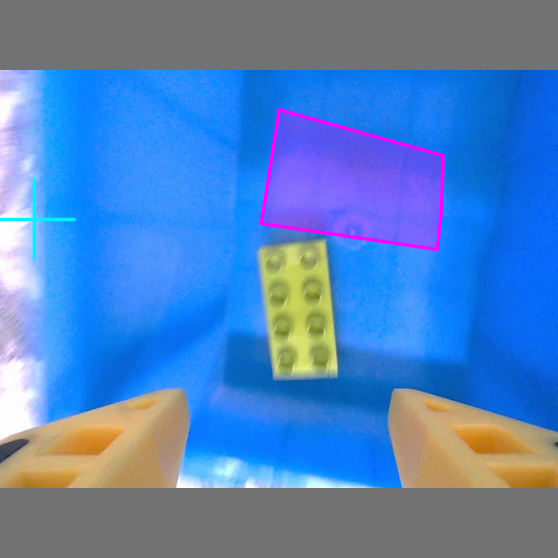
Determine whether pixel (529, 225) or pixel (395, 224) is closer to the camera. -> pixel (529, 225)
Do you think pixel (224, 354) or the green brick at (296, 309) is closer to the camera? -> green brick at (296, 309)
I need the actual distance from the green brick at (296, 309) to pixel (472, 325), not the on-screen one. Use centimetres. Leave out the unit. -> 8.7
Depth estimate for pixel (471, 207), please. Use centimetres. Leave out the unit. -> 15.9
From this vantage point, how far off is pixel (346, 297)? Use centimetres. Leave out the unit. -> 17.5
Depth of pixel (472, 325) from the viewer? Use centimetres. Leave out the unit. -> 16.6
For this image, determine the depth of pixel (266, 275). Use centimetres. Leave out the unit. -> 16.1
